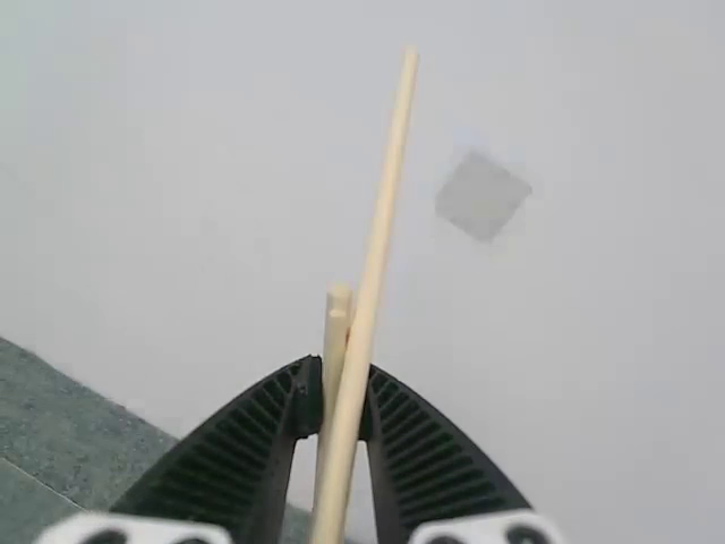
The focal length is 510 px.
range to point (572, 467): 17.8 inches
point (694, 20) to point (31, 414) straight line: 24.7 inches
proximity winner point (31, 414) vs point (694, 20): Point (694, 20)
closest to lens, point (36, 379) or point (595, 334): Point (595, 334)
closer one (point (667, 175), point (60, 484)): Point (667, 175)
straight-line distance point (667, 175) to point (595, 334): 5.1 inches
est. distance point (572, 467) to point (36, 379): 20.8 inches
